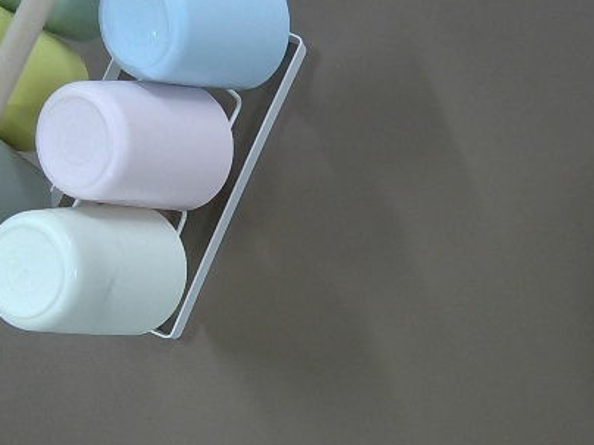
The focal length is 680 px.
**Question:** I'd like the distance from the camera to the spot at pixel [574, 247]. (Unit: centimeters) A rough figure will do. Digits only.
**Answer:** 42

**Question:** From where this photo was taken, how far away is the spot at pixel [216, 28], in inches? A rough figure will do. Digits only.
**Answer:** 14

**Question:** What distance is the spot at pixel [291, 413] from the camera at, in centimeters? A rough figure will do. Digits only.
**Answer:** 44

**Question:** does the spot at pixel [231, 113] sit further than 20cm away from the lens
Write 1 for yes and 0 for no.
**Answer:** 1

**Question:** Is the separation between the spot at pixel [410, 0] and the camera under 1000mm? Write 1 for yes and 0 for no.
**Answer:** 1

